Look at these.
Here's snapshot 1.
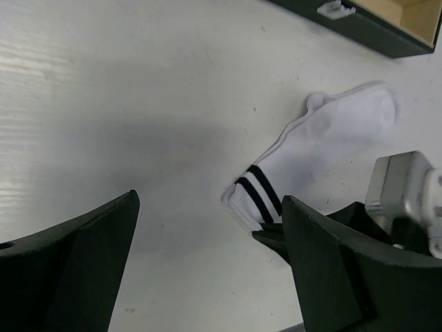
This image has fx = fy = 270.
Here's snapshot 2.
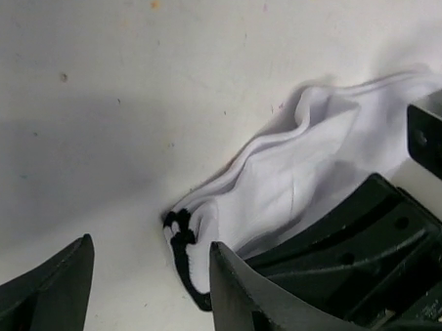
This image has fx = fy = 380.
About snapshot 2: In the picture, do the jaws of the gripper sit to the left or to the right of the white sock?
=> left
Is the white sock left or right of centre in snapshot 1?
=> right
